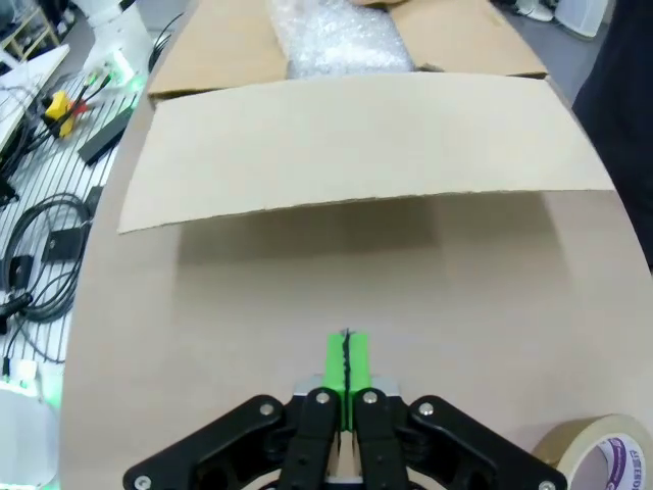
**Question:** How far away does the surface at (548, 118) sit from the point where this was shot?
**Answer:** The camera is 22.3 cm from the surface at (548, 118).

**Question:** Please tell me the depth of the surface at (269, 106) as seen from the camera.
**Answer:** Approximately 24.7 cm.

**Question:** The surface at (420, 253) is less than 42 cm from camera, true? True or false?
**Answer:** True.

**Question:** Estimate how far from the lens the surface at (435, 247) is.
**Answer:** It's about 28.8 cm away.

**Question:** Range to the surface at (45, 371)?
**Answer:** I'd say 41.3 cm.

